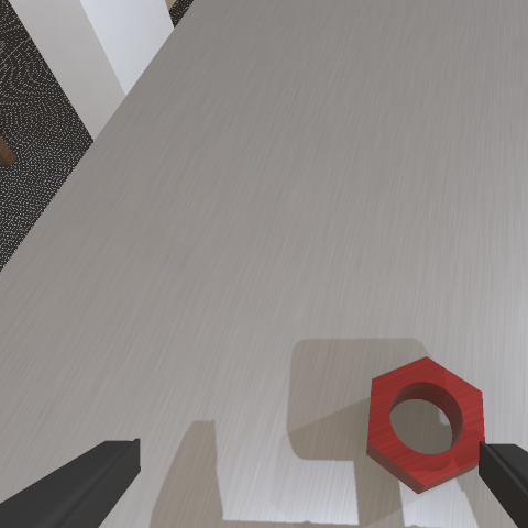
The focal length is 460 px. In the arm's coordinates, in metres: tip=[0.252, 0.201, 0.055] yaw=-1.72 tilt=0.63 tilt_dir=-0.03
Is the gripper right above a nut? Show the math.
Nut: at (446, 398)
Going straight down, the gripper lands at: (322, 490)
Error right in the image ≈ 0.046 m
Error up in the image ≈ 0.028 m
Image right, in the arm's axes = (cos(yaw), sin(yaw)) = (cos(-1.72), sin(-1.72)) = (-0.149, -0.989)
Image up, in the arm's axes = (-sin(yaw), cos(yaw)) = (0.989, -0.149)
Move = error right × image right + error up × image up = 0.046 × (-0.149, -0.989) + 0.028 × (0.989, -0.149) = (0.021, -0.050) m
Target = tip + move = (0.252, 0.201) + (0.021, -0.050) = (0.273, 0.151) m
Distance to move = √(0.021² + (-0.050)²) = 0.054 m
Lined up (within 0.02 m)? 0.054 ≥ 0.02, so no
